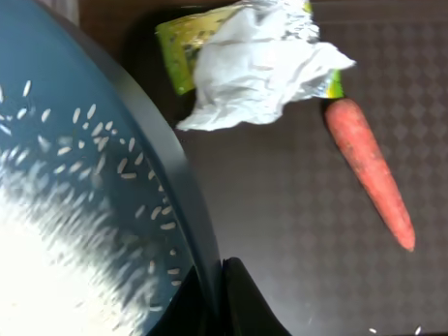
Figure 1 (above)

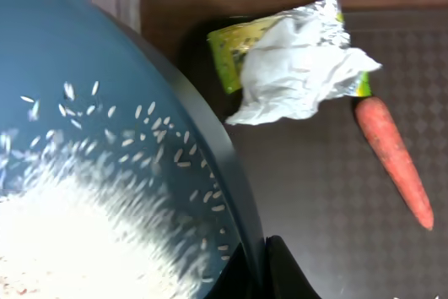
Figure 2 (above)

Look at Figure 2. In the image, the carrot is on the right.
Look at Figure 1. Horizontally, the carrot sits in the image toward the right.
